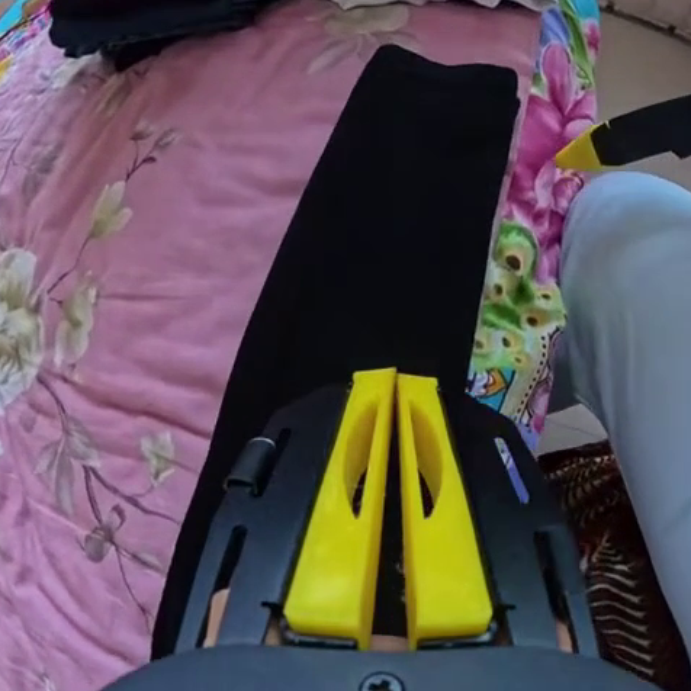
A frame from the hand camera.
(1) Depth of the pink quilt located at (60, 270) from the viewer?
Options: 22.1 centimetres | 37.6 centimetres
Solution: 37.6 centimetres
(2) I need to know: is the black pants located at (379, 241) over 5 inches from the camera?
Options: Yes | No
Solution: Yes
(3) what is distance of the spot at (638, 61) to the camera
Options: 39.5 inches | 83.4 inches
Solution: 39.5 inches
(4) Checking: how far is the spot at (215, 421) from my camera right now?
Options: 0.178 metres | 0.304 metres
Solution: 0.304 metres
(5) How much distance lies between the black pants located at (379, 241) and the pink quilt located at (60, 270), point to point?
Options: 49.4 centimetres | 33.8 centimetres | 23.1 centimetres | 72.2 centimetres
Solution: 33.8 centimetres
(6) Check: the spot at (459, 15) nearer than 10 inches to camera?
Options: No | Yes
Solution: No
